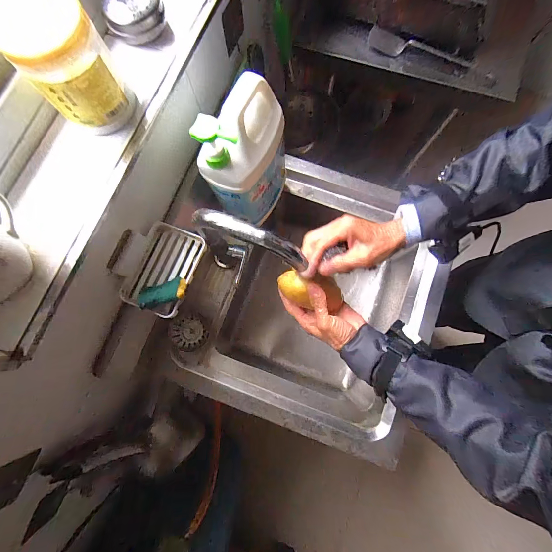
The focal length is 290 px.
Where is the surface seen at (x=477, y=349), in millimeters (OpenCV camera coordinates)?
(518, 191, 743)

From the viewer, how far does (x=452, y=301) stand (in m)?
0.858

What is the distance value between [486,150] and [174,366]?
0.589 m

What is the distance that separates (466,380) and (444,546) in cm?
159.4

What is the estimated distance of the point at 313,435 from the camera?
1.645ft

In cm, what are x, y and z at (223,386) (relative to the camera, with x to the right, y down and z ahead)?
(-9.5, 20.0, 52.3)

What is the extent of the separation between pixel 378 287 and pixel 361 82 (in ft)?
1.636

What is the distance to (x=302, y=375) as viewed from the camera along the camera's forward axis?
66.9 centimetres

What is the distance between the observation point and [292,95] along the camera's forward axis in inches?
29.30

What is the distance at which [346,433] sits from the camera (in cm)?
50.6

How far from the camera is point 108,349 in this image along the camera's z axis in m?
0.440

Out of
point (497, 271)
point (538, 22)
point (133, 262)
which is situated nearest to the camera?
point (133, 262)

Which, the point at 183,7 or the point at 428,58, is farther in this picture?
the point at 428,58

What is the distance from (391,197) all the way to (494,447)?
17.20 inches

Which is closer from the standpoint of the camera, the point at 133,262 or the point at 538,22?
the point at 133,262

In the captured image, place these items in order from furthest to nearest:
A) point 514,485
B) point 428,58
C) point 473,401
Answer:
1. point 428,58
2. point 473,401
3. point 514,485

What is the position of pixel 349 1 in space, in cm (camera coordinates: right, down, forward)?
(15.4, -57.6, 60.5)

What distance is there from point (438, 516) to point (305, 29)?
2.038 meters

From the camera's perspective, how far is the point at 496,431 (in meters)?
0.312

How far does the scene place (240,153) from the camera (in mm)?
380

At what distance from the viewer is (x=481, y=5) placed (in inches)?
21.61

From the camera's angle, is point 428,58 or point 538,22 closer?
point 428,58

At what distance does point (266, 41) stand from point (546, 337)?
739 mm
